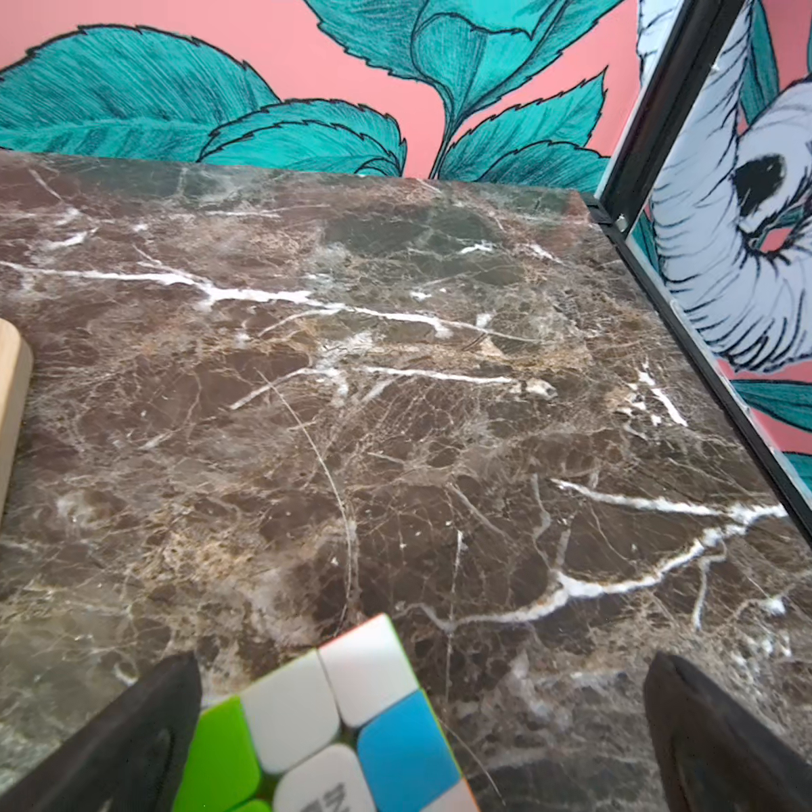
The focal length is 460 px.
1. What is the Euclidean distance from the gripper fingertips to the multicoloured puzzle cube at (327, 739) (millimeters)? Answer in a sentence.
The multicoloured puzzle cube at (327, 739) is located 26 millimeters from the end effector's fingertips.
